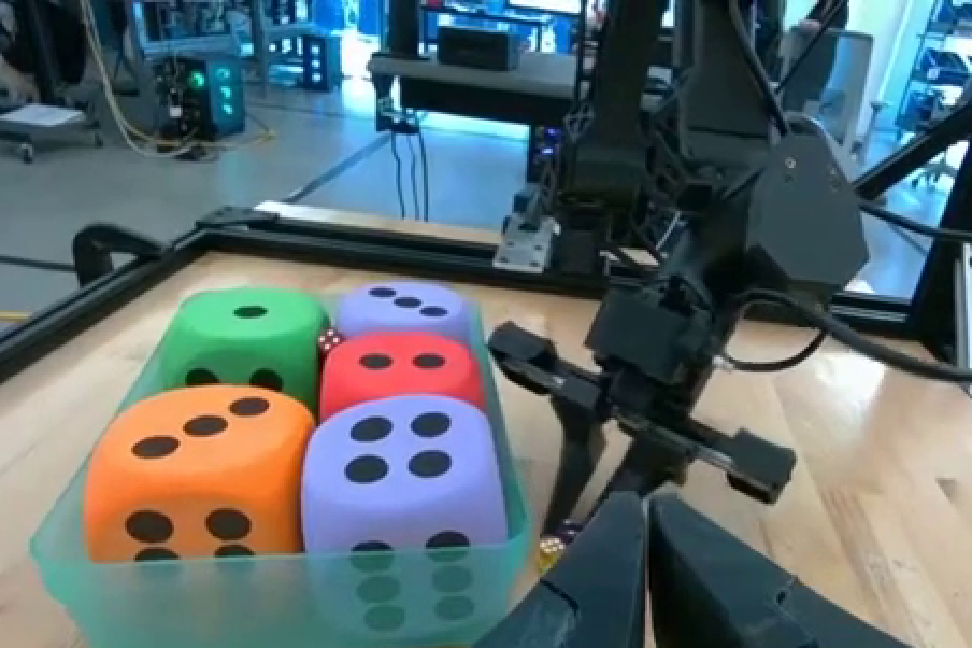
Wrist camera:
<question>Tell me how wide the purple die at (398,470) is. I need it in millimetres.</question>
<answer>Close to 77 mm.</answer>
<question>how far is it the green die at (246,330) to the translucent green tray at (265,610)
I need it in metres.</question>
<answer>~0.167 m</answer>
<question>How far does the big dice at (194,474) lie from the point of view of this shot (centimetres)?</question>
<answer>Approximately 27.3 cm.</answer>
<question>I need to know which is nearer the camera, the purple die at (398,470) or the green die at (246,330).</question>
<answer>It's the purple die.</answer>
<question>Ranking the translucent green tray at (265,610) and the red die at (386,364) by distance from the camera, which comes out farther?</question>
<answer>The red die sits farther back.</answer>
